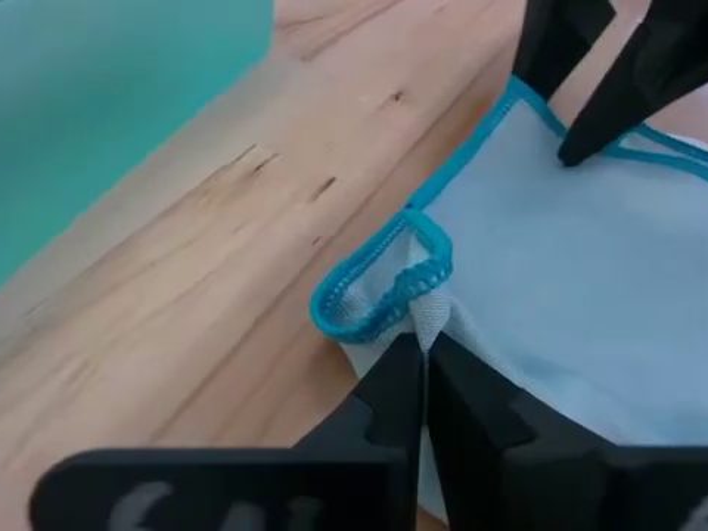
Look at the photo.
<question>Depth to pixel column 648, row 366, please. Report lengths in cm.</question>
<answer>13.6 cm</answer>
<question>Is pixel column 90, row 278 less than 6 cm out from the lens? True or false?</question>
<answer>false</answer>
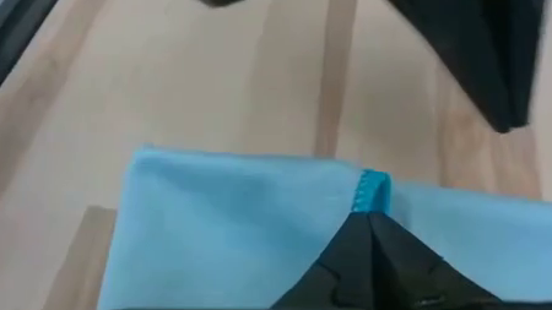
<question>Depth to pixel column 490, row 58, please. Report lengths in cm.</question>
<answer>11.9 cm</answer>
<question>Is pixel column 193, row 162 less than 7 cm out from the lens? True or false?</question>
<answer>false</answer>
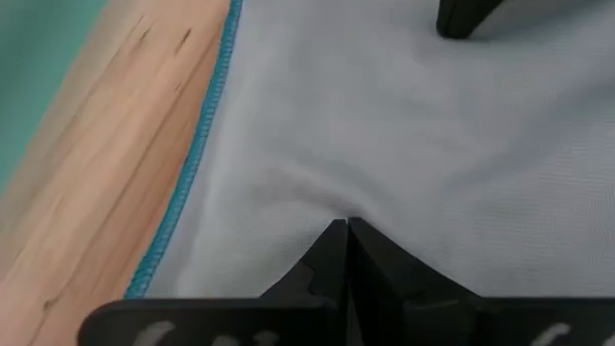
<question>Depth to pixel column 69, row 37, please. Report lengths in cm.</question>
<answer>17.4 cm</answer>
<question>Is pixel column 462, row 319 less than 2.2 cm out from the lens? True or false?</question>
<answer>false</answer>
